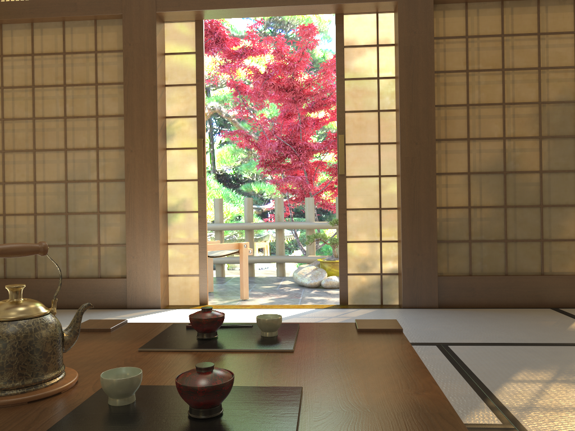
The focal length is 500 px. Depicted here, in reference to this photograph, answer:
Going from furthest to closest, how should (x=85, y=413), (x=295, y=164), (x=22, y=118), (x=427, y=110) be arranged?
(x=295, y=164) → (x=22, y=118) → (x=427, y=110) → (x=85, y=413)

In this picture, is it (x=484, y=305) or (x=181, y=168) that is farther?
(x=181, y=168)

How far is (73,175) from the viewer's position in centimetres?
387

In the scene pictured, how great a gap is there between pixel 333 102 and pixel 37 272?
443cm

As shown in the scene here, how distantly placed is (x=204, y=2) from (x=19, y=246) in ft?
10.4

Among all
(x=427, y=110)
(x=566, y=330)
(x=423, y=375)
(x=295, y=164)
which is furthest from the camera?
(x=295, y=164)

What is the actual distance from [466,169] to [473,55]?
0.83 metres

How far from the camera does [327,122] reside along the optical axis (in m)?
7.98

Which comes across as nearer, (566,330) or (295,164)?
(566,330)

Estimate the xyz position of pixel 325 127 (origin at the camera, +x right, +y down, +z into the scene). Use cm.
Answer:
(76, -177, 1004)

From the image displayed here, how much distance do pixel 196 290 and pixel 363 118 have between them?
6.13 ft

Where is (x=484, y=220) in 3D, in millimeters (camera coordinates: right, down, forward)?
(1441, 39, 3645)

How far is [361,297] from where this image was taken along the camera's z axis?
3.82 meters

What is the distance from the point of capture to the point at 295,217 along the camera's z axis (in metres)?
10.0

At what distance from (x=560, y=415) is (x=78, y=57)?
3860 mm

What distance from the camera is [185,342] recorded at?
1330mm

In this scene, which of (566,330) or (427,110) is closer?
(566,330)

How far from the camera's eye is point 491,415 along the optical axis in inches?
65.9

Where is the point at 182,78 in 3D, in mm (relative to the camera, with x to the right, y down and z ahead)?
(-825, -1082, 3923)

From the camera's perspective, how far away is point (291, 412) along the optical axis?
0.85 m

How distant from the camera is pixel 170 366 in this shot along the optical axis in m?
1.15

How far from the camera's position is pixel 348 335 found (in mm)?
1405

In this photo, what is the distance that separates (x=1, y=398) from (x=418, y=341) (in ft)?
7.05
